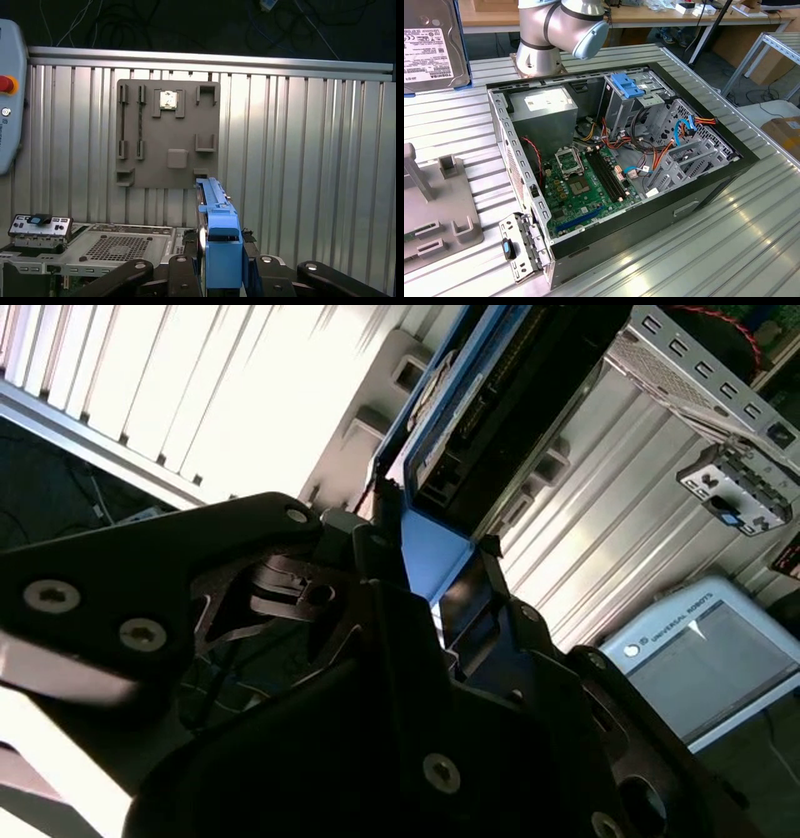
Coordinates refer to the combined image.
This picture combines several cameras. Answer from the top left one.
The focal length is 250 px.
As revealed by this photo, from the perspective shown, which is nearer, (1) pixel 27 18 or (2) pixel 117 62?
(2) pixel 117 62

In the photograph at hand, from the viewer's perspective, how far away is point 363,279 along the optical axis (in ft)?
1.700

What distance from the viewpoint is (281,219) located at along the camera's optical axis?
510 millimetres

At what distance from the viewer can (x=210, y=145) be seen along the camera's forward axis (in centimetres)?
49.2

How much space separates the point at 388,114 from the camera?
1.663 ft

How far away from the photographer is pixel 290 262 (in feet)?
1.682

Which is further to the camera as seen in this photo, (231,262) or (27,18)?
(27,18)

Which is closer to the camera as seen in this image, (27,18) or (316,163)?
(316,163)

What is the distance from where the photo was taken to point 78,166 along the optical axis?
50.0 centimetres

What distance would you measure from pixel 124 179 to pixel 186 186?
4.88 inches

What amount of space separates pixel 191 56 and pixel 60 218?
379 mm

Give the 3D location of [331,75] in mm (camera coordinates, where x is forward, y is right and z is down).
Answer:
(500, 275, -156)

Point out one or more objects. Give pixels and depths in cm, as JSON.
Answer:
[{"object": "dark floor", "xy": [204, 18], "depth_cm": 130.1}]

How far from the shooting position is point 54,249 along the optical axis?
0.375 m

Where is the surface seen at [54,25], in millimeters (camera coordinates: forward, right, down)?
(1313, -780, -683)

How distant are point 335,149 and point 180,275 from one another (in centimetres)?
50.8

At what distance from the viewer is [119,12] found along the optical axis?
1301 mm

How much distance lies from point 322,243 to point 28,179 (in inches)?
24.75
